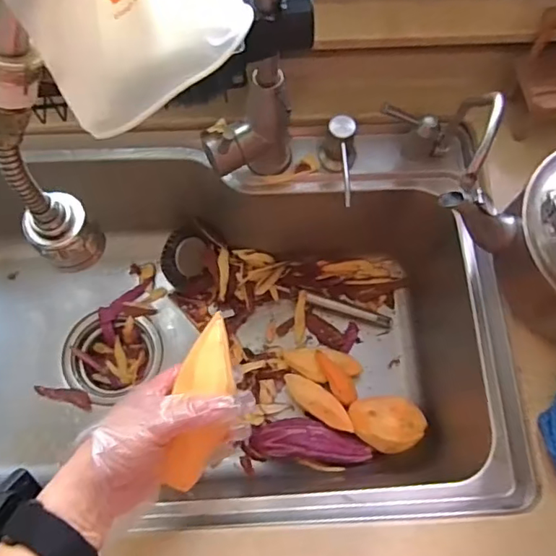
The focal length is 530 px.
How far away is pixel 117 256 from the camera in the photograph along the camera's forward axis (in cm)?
82.7

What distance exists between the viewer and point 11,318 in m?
0.782

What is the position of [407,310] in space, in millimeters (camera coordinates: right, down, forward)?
(182, 46, 749)

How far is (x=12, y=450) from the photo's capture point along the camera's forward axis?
730 mm

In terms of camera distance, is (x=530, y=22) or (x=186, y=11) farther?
(x=530, y=22)

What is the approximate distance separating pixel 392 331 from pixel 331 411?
0.508ft

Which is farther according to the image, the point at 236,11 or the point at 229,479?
the point at 229,479

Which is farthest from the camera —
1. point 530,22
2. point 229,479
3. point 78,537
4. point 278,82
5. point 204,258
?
point 204,258

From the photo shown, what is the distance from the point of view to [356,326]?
30.49 inches

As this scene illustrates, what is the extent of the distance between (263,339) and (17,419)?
0.363m

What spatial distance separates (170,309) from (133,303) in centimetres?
5.7

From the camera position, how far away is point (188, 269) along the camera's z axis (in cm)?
75.1

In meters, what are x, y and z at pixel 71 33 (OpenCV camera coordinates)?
(-0.102, -0.121, 0.263)

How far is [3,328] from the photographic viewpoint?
2.526 feet

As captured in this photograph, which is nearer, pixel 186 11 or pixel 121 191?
pixel 186 11

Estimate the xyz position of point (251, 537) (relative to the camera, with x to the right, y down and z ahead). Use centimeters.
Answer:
(-2.4, 23.3, 47.8)

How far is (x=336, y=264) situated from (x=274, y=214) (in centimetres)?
11.7

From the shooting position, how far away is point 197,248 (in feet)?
2.464

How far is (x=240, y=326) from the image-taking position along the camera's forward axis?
2.525 ft

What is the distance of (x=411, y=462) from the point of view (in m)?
0.673

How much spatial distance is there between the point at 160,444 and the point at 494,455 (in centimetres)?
34.3

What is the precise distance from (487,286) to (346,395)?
0.239 meters

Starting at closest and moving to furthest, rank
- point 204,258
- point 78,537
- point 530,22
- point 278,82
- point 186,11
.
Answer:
1. point 186,11
2. point 78,537
3. point 278,82
4. point 530,22
5. point 204,258
